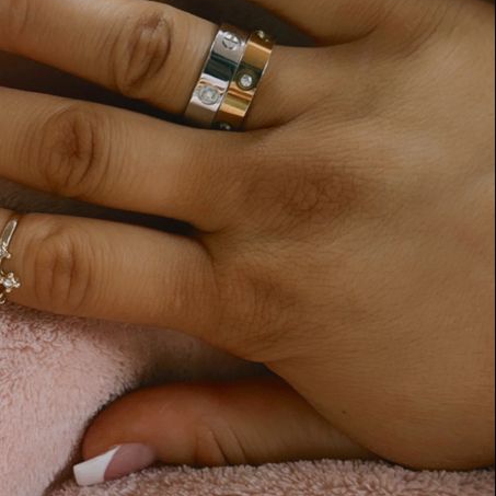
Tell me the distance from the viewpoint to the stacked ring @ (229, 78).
0.235 metres.
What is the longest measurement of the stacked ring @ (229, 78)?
0.019 metres.
